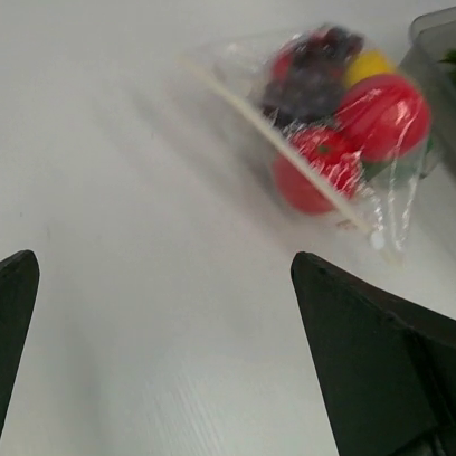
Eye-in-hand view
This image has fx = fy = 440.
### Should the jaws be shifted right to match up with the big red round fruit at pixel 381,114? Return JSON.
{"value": true}

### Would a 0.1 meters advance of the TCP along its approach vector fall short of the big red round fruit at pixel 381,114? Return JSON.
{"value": true}

